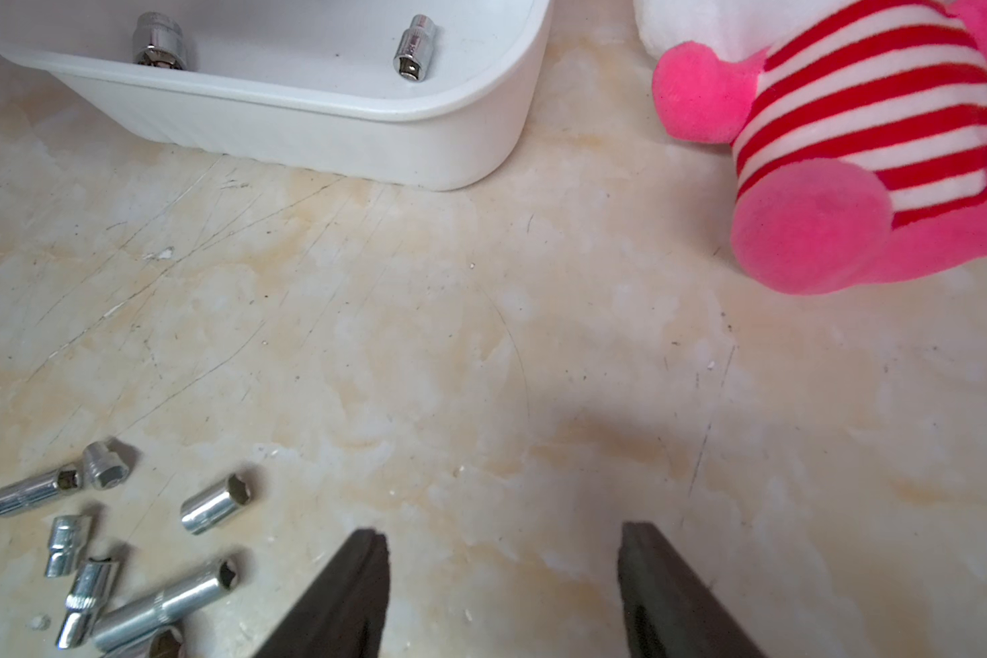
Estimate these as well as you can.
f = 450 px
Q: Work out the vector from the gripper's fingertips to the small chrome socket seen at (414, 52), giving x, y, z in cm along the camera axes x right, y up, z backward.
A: [-4.1, 17.0, -13.4]
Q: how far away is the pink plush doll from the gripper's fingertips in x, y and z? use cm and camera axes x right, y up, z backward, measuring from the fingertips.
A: [10.7, 12.9, -5.1]
